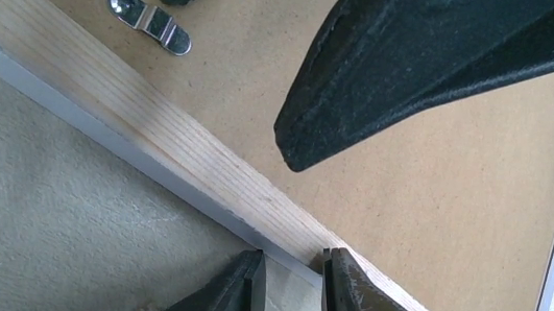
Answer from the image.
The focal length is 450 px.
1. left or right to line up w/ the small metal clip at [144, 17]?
Left.
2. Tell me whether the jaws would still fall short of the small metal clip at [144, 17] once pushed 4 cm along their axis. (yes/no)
No.
